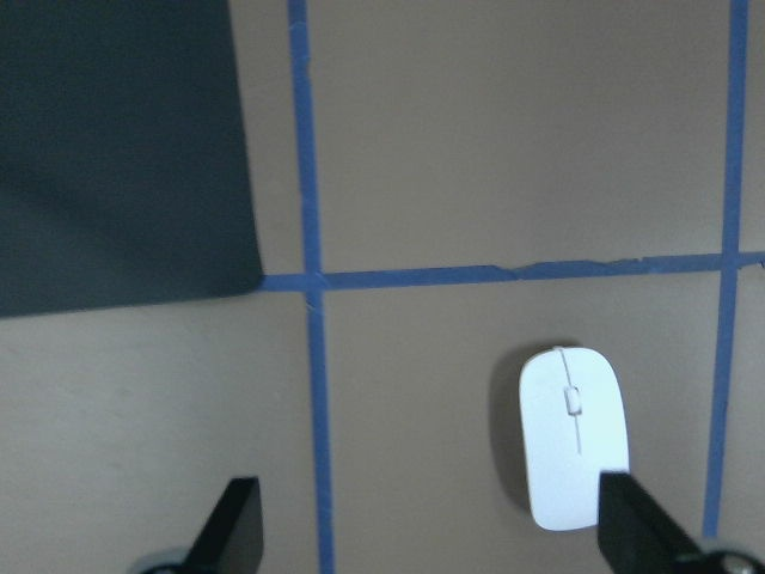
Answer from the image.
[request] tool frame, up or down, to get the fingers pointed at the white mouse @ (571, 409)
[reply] down
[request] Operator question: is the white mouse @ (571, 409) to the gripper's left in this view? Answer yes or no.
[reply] no
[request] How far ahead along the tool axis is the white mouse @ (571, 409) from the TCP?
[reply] about 14.0 cm
